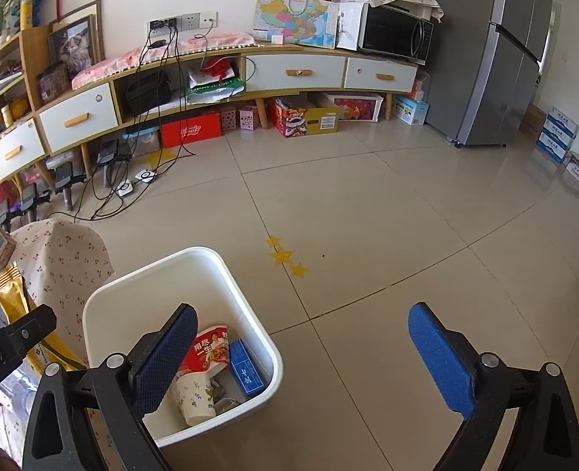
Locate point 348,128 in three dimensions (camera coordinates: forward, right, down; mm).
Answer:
(1231, 296, -547)

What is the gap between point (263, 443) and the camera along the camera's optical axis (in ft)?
1.215

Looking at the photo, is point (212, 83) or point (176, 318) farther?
point (212, 83)

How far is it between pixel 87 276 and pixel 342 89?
1.257 metres

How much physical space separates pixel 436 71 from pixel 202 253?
1589 mm

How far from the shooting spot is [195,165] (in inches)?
37.54

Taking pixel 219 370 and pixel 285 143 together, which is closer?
pixel 219 370

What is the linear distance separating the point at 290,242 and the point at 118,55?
1.189 meters

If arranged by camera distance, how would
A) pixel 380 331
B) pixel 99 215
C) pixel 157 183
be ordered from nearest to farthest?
pixel 380 331, pixel 99 215, pixel 157 183

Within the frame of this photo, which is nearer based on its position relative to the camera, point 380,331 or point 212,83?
point 380,331

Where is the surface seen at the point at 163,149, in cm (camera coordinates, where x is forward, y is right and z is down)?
(103.4, -57.0, -38.2)

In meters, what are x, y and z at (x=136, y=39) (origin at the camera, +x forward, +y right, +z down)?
(0.790, -0.726, -0.894)

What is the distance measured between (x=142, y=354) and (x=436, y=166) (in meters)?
1.272

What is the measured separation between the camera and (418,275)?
63.8 cm

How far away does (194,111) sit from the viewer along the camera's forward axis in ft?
3.344

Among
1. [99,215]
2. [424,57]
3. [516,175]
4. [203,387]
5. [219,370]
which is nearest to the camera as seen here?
[203,387]

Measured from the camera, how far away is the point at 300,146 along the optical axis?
1.075 meters

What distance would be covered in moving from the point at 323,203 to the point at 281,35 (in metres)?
0.883

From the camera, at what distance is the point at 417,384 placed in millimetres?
441

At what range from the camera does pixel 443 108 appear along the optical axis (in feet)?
3.962

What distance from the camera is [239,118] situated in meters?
1.134

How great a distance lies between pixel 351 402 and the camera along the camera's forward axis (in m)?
0.427

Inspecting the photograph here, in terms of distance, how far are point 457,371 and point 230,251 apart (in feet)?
2.141
